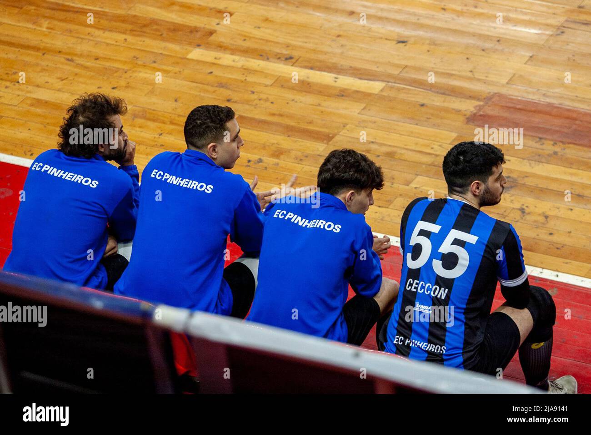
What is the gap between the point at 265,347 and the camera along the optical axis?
418 centimetres

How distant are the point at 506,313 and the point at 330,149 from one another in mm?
5358

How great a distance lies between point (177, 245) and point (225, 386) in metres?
2.47

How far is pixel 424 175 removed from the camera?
1215 cm

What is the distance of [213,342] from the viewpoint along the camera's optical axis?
4.51m

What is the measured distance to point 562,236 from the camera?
10.9m

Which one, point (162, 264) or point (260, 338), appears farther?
point (162, 264)

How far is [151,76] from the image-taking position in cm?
1461

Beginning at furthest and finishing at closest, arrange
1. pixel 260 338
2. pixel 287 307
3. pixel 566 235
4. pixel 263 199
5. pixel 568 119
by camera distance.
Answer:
1. pixel 568 119
2. pixel 566 235
3. pixel 263 199
4. pixel 287 307
5. pixel 260 338

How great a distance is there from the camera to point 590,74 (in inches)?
560

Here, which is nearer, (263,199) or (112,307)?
(112,307)

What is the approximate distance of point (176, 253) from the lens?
24.0 ft

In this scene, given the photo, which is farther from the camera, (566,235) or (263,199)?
(566,235)

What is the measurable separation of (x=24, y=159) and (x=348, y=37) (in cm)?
418

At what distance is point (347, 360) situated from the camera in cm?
404

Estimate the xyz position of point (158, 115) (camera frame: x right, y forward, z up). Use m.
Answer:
(-1.18, 13.61, 0.88)

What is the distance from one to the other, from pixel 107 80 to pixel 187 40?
1402mm

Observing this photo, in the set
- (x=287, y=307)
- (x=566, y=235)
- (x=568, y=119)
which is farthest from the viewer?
(x=568, y=119)

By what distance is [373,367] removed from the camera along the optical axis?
400 centimetres

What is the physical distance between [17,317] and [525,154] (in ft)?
25.8

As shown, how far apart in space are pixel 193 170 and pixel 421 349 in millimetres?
1478

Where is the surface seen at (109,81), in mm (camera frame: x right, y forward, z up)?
(-1697, 14414, 1240)

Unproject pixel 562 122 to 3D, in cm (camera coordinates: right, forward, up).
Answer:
(222, 1315, 79)
